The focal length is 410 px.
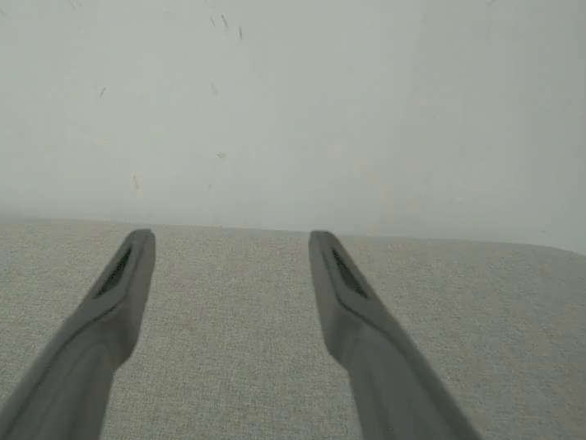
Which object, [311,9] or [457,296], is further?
[311,9]

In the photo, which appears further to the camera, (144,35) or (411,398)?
(144,35)

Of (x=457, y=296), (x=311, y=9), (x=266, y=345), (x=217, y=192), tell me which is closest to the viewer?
(x=266, y=345)

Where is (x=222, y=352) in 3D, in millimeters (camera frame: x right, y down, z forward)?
(-47, 88, 267)

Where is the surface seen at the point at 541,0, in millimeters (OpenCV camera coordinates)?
(251, -223, 439)

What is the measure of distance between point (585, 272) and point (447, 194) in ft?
0.571

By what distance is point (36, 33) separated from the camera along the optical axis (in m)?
0.452

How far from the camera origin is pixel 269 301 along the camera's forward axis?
322 millimetres

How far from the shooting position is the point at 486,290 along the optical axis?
36.7 cm

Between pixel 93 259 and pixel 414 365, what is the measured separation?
345 mm

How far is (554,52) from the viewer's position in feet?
1.520

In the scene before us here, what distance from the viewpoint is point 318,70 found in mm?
474

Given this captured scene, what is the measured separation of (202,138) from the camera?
51.4cm

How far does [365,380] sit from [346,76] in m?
0.445

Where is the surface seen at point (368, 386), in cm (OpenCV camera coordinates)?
(1.4, 3.1, 7.8)

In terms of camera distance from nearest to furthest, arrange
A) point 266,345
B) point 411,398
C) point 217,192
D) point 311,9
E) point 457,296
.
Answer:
1. point 411,398
2. point 266,345
3. point 457,296
4. point 311,9
5. point 217,192

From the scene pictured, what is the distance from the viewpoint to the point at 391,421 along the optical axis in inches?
2.71

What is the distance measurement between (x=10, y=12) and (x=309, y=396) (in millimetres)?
535

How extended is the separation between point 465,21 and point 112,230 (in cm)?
43.7

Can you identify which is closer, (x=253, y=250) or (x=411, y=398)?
(x=411, y=398)

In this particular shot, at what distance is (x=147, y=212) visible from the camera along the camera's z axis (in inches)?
22.35

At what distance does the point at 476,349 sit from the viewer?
29.8 centimetres

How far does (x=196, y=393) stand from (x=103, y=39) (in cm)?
42.3
